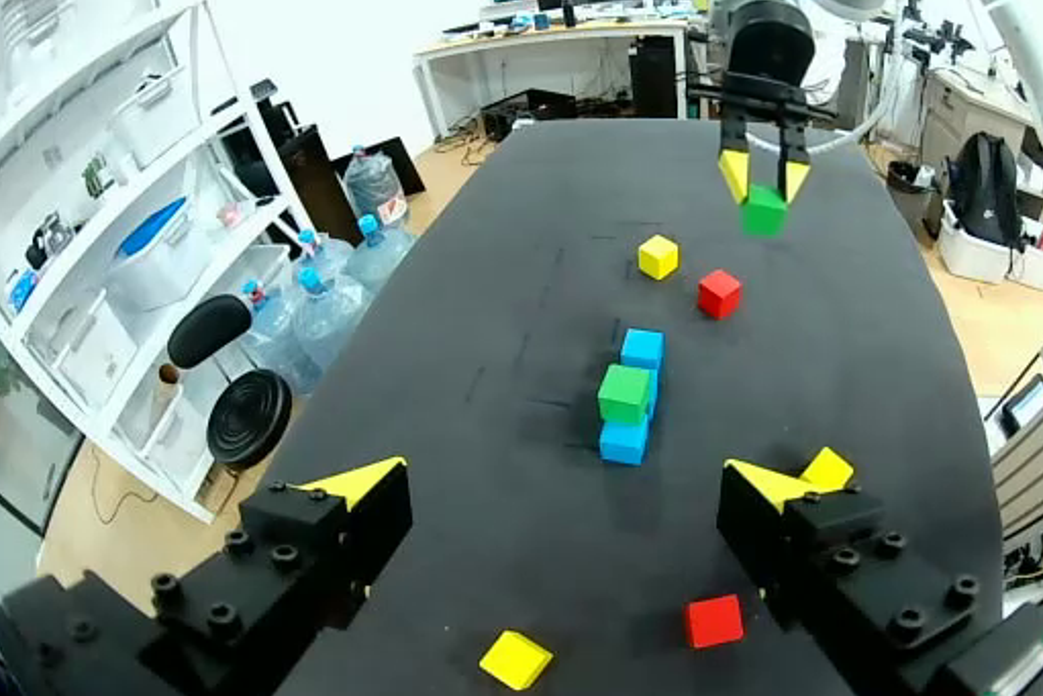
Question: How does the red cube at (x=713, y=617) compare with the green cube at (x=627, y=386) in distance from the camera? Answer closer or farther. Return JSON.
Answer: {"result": "closer"}

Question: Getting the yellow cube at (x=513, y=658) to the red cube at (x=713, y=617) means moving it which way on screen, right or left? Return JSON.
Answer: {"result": "right"}

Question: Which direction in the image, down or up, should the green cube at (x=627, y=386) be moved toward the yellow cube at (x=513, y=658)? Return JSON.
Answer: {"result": "down"}

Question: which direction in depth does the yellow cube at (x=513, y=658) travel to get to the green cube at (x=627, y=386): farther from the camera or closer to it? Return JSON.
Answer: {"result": "farther"}

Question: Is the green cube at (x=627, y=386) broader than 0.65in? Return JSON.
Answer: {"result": true}

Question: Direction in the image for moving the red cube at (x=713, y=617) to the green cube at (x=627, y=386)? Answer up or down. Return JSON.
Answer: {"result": "up"}

